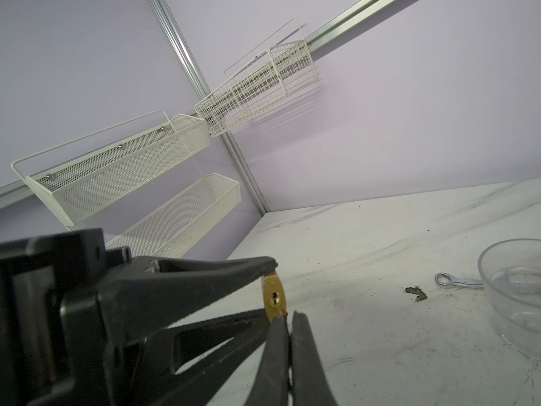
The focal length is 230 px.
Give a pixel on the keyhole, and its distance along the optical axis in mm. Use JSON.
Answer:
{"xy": [275, 297], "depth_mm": 123}

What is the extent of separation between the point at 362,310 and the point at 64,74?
735mm

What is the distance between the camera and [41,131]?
18.94 inches

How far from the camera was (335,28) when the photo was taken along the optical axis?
0.446 metres

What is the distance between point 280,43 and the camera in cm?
54.2

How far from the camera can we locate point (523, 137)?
0.383 metres

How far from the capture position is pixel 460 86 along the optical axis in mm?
397

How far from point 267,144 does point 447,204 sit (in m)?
0.509

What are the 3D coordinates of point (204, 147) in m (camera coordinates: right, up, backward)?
(-0.169, 0.137, -0.606)

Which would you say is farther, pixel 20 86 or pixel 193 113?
pixel 193 113

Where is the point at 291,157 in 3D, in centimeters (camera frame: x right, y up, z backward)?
(6.8, 13.6, -71.3)

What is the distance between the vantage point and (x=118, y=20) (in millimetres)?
600

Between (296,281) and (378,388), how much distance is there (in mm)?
235

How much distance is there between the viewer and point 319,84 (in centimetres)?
54.6

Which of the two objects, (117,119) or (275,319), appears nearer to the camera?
(275,319)

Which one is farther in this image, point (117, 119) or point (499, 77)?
point (117, 119)

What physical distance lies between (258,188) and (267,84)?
368 millimetres

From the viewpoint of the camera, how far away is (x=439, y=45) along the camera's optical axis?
1.266ft
